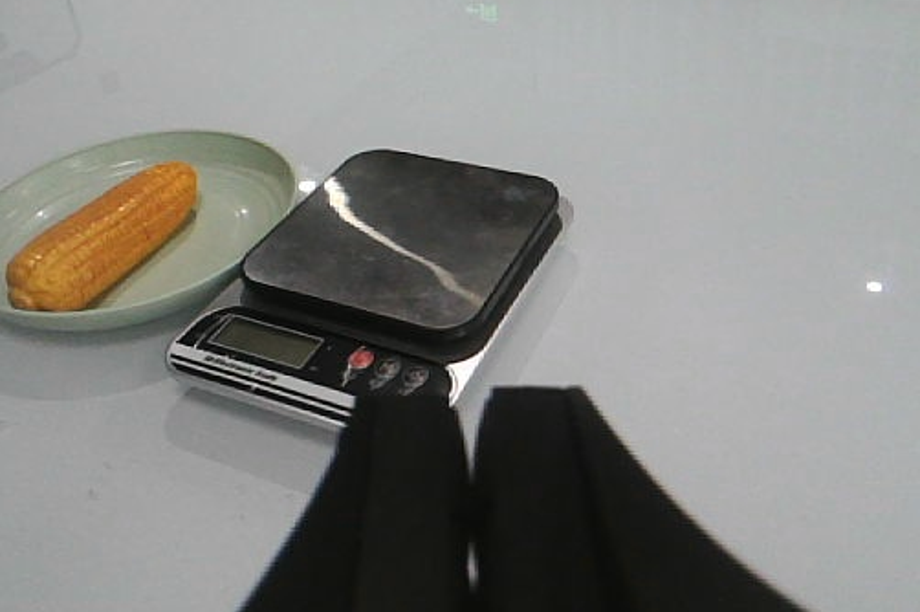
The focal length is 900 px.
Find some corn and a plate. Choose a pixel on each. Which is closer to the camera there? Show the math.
Corn: at (90, 251), depth ≈ 48.8 cm
Plate: at (244, 178), depth ≈ 59.3 cm
Compare the depths: 48.8 < 59.3
Closer to the camera: corn
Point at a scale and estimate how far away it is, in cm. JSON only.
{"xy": [383, 288], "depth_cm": 44.0}
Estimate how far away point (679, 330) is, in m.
0.456
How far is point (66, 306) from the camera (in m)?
0.475
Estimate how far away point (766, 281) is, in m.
0.485
